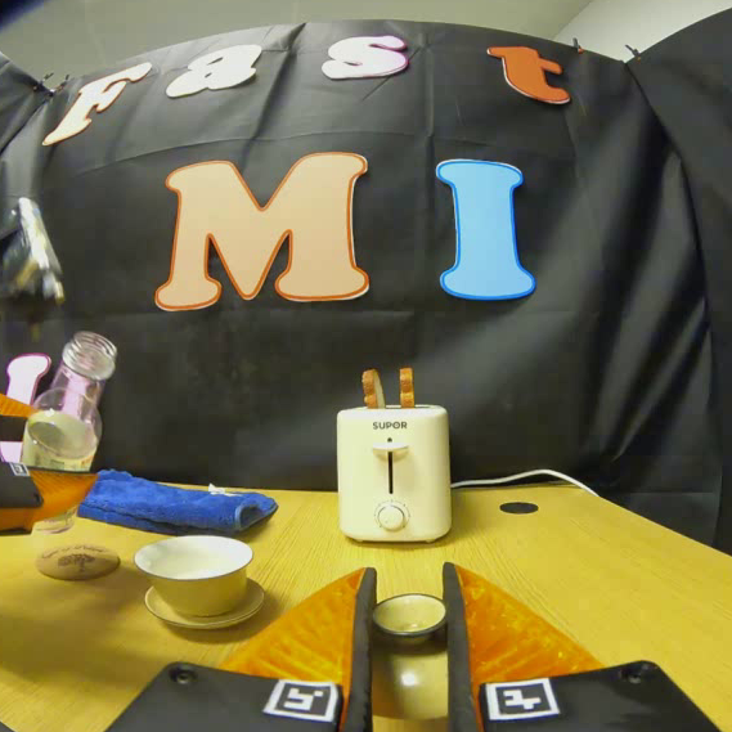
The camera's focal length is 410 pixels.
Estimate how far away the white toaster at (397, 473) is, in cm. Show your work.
Actual size ≈ 12.6 cm
Opposite edges: (337, 475), (449, 473)
Apparent size = √((449 − 337)² + (475 − 473)²) = 112 px
Distance from the camera = focal length × actual size ÷ apparent size = 410 × 12.6 ÷ 112 = 46.1 cm
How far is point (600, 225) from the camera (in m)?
0.680
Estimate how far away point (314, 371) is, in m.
0.689
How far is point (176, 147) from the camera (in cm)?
61.9
